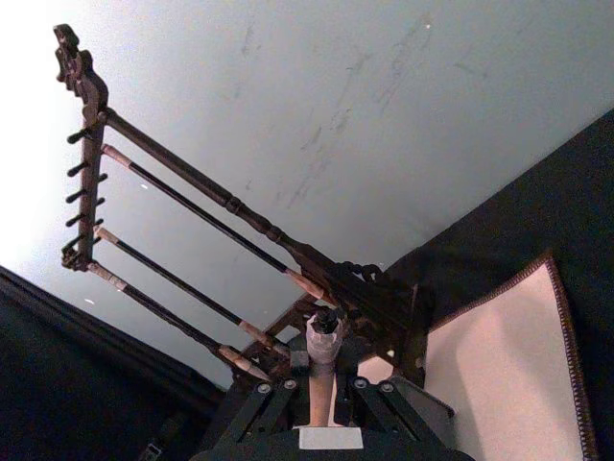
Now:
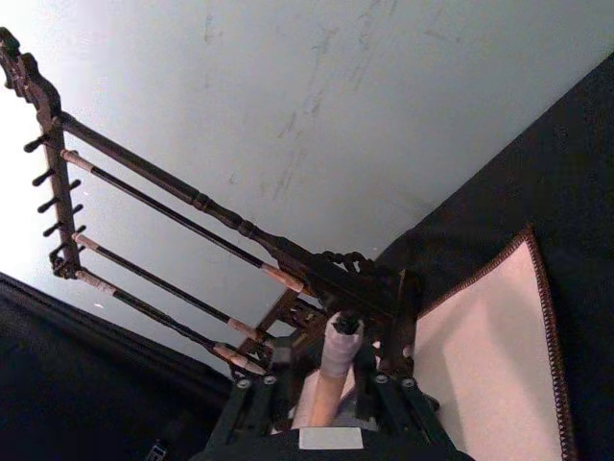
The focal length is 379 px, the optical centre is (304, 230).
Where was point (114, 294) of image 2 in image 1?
[125, 289]
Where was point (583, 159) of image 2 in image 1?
[599, 193]
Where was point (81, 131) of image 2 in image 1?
[123, 127]
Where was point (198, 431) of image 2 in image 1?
[180, 437]
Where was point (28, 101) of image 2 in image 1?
[77, 95]
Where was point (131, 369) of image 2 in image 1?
[118, 369]
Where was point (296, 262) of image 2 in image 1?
[320, 270]
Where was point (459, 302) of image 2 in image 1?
[474, 317]
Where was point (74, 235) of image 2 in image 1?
[95, 228]
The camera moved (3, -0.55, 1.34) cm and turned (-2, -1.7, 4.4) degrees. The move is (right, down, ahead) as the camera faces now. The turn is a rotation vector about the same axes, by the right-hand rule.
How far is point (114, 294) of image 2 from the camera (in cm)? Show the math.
In image 1: (125, 289)
Lens distortion: small
With the camera's turn undone = (125, 289) rotated by (2, 1.7, -4.4) degrees = (144, 288)
Parallax in x = 144 − 114 = 30 px
Pixels from centre = 144 − 304 = -160 px
Depth = (focal length × move right − pixels from centre × move ahead) ÷ parallax = (379 × 3 − (-160) × 1.34) ÷ 30 = (1137 − (-214.4)) ÷ 30 = 1351.4 ÷ 30 = 45.0 cm
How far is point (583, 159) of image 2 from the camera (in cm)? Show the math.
In image 1: (599, 193)
Lens distortion: small
With the camera's turn undone = (599, 193) rotated by (2, 1.7, -4.4) degrees = (615, 155)
Parallax in x = 615 − 583 = 32 px
Pixels from centre = 615 − 304 = 311 px
Depth = (focal length × move right − pixels from centre × move ahead) ÷ parallax = (379 × 3 − 311 × 1.34) ÷ 32 = (1137 − 416.74) ÷ 32 = 720.26 ÷ 32 = 22.5 cm
